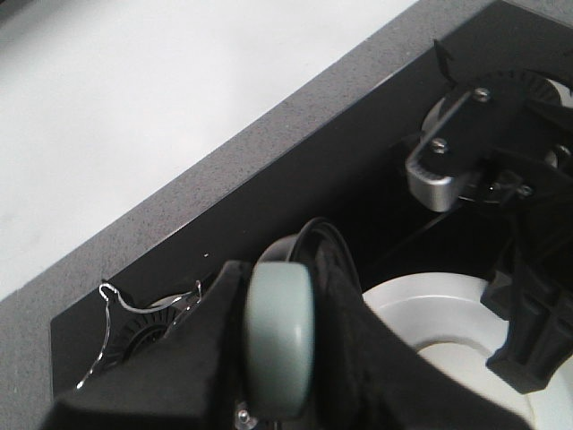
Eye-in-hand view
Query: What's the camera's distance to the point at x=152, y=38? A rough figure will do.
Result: Roughly 52 cm.
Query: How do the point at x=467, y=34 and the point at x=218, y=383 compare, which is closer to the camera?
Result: Pretty sure it's the point at x=218, y=383.
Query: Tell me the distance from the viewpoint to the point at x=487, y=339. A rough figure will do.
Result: The depth is 29 cm.
